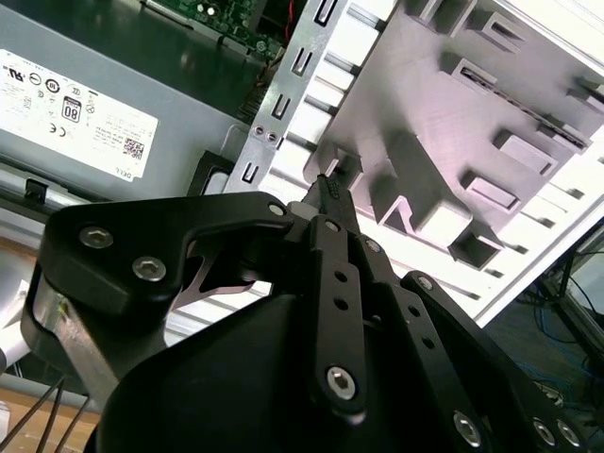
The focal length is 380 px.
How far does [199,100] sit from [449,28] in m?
0.20

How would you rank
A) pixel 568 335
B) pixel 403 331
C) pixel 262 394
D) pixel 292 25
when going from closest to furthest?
pixel 262 394 → pixel 403 331 → pixel 292 25 → pixel 568 335

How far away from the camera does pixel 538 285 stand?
1169mm

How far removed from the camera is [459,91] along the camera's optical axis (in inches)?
12.74

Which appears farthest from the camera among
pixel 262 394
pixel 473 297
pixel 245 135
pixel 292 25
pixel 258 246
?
pixel 473 297

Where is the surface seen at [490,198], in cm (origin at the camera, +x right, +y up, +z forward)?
(18.6, 2.4, 36.5)

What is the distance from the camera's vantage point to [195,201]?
0.342 ft

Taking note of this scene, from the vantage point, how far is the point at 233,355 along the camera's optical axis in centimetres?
7.0

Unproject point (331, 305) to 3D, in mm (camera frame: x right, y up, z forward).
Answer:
(7, -18, 84)

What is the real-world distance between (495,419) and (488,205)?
33.6 cm

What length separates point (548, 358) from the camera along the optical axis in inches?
67.47

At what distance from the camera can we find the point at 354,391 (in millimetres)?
66

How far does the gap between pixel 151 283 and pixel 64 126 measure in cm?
16.6

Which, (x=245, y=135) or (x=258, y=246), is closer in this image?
(x=258, y=246)

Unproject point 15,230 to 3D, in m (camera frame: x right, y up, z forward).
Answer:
(-0.328, -0.008, 0.425)

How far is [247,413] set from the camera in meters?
0.06

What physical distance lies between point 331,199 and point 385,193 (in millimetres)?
225

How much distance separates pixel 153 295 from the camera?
2.84 inches

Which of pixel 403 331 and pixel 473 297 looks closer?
pixel 403 331

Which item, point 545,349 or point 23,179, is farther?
point 545,349

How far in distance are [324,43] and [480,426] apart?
14.5 cm

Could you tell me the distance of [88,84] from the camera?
18.3 centimetres

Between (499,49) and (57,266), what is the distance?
347 mm
